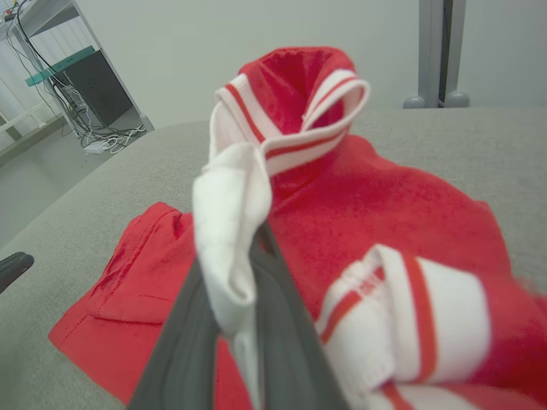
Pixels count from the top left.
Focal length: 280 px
Which of the spot at [310, 41] and the spot at [172, 73] is at the greater distance from the camera?
The spot at [172, 73].
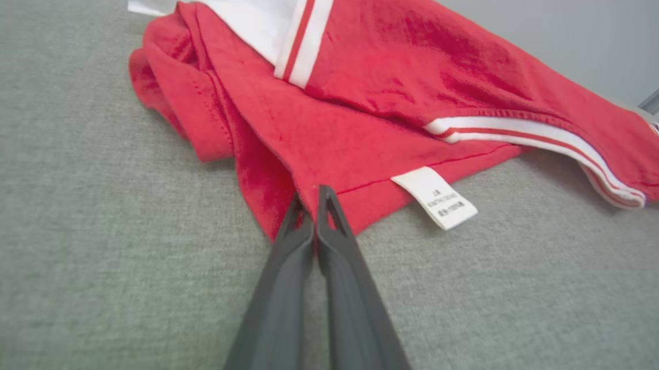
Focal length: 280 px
Which of the spot at [628, 157] and the spot at [409, 213] is at the greater distance from the camera?
The spot at [628, 157].
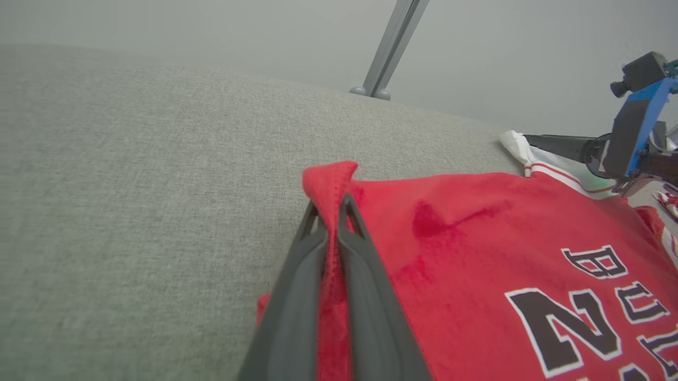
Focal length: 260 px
Which of the spot at [267, 141] and the spot at [538, 121] is at the greater distance from the camera?
The spot at [538, 121].
